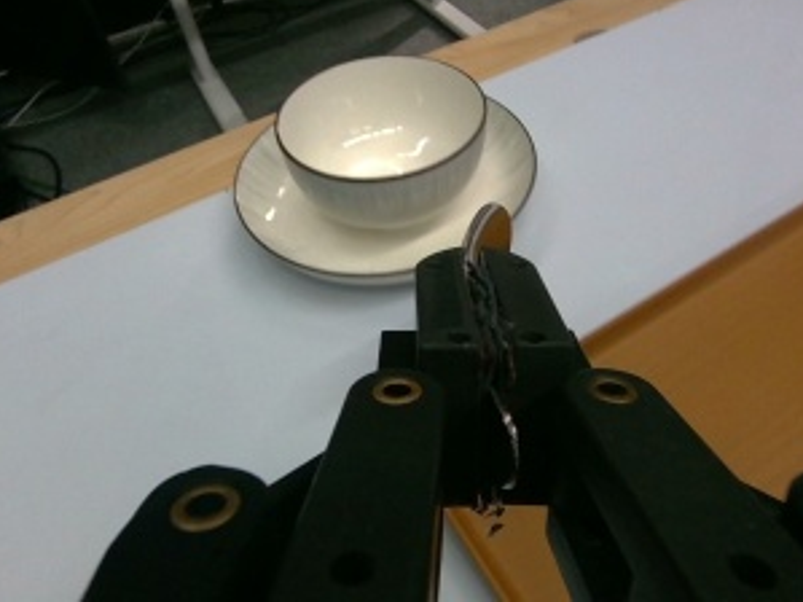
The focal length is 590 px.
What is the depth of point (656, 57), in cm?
45.2
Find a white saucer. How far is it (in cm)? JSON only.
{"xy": [342, 253], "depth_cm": 33.4}
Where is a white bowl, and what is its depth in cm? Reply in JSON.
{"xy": [380, 124], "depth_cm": 35.6}
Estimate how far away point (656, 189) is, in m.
0.36
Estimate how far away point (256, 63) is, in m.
1.71
